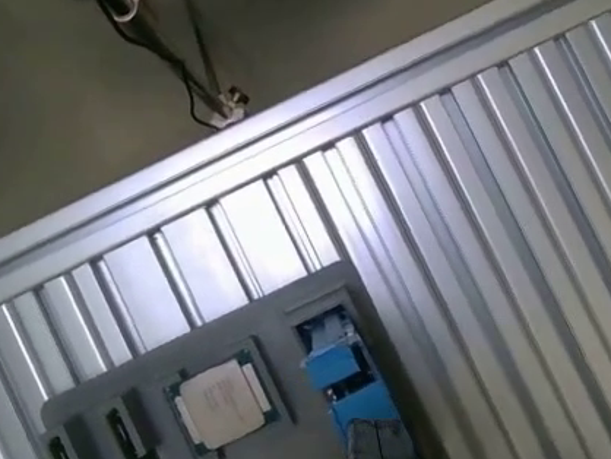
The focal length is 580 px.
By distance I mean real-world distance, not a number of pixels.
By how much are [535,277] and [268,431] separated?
184 millimetres

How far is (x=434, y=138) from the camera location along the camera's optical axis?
0.351 m

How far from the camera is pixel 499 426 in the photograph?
0.342 meters

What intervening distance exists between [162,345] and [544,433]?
234mm

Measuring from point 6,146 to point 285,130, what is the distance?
106.5 cm

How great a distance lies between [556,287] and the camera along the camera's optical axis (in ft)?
1.121

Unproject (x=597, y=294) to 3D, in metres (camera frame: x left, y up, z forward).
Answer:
(-0.177, -0.039, 0.341)

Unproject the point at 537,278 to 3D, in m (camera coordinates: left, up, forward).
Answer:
(-0.141, -0.030, 0.343)

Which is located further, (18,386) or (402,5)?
(402,5)

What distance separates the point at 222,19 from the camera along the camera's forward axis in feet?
3.939

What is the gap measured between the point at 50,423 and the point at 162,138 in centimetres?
92.7

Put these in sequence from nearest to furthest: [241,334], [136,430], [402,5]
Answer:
[136,430], [241,334], [402,5]

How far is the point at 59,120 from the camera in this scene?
3.995 feet

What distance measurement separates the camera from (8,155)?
1219 mm

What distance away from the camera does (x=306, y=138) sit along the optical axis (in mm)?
352

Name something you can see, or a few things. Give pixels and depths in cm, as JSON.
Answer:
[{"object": "small square silver chip", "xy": [227, 407], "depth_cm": 32.7}]

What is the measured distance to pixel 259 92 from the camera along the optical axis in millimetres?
1187

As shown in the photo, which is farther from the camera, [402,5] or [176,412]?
[402,5]
